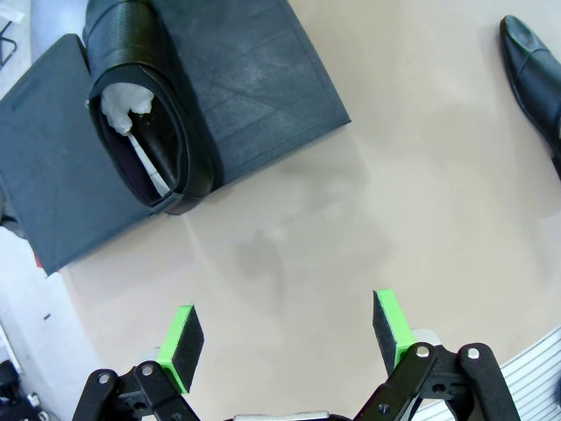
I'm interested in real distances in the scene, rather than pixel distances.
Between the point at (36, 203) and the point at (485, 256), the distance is 57.8 centimetres.
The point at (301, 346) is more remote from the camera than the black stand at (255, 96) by 8.1 centimetres.
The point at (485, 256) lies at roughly 34.5 centimetres from the camera.
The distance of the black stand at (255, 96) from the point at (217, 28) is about 8.3 centimetres.
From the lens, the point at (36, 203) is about 32.5 centimetres away.
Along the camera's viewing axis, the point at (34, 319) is 149.8 centimetres out.
